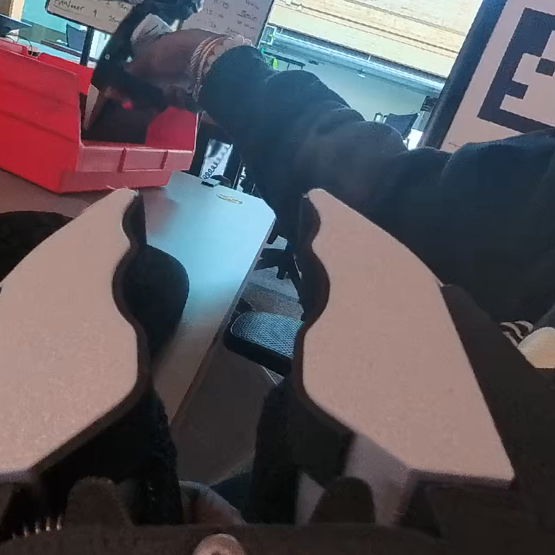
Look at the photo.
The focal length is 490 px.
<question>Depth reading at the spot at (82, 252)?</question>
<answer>0.096 meters</answer>
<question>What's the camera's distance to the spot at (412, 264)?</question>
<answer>0.102 meters</answer>
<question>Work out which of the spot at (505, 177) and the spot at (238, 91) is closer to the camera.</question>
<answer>the spot at (505, 177)</answer>
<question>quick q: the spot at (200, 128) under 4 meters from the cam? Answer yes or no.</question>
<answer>yes</answer>
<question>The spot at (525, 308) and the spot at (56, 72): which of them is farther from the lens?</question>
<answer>the spot at (56, 72)</answer>
